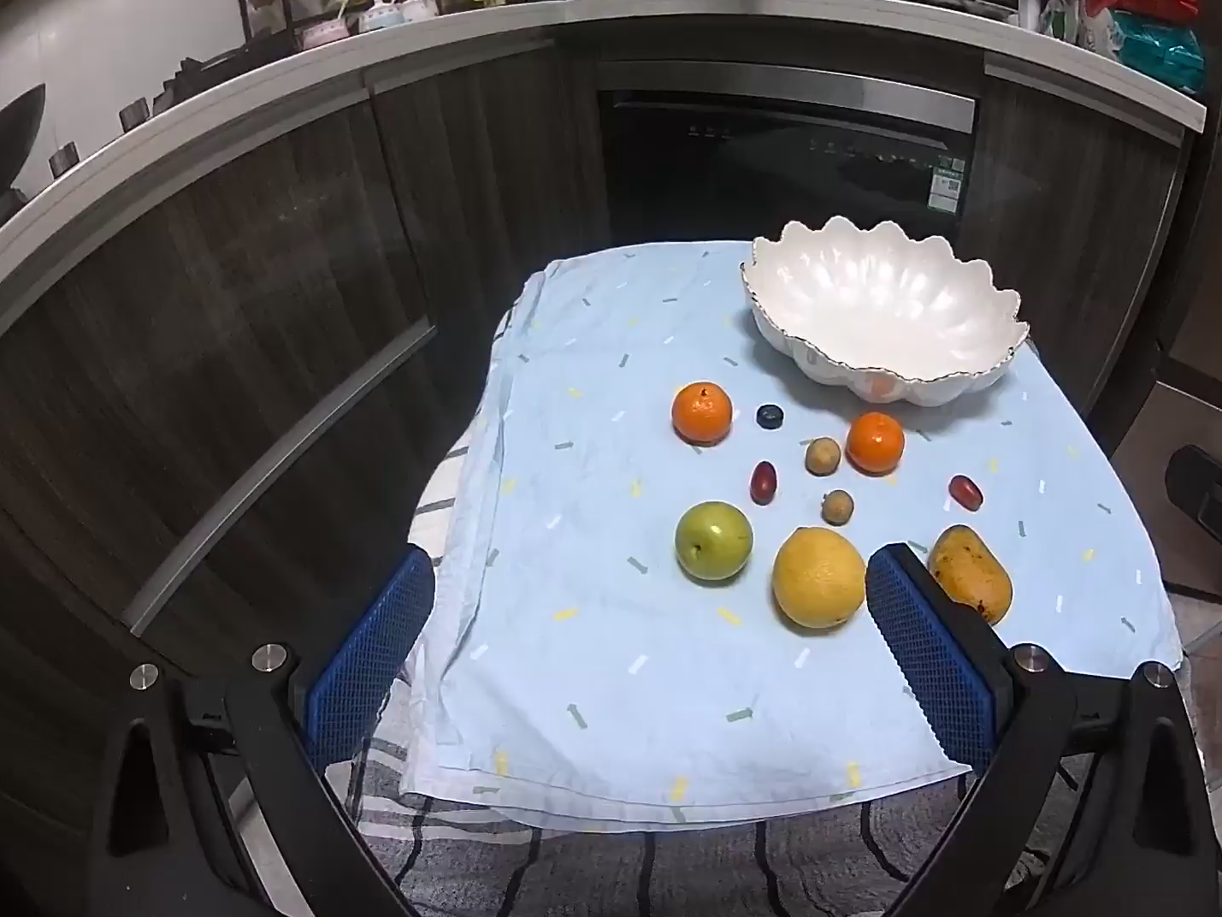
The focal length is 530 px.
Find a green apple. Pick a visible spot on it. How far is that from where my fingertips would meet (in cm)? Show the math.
Where the fingertips would meet: at (648, 534), depth ≈ 13.1 cm
Green apple: at (714, 540), depth ≈ 29.5 cm
Forward = object depth - fingertip depth = 29.5 - 13.1 = 16.4 cm
Right of the fingertips ≈ 3.8 cm
Down from the fingertips ≈ 4.8 cm
Straight-line distance = sqrt(forward^2 + right^2 + down^2) = sqrt(16.4^2 + 3.8^2 + 4.8^2) = 17.5 cm
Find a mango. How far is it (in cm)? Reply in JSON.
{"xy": [971, 574], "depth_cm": 26.3}
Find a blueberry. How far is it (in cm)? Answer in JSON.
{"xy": [770, 416], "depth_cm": 41.3}
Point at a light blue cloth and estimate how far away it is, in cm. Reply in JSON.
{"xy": [588, 638], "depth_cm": 28.9}
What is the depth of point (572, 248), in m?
0.93
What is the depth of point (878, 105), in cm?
58.1
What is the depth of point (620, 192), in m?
0.87
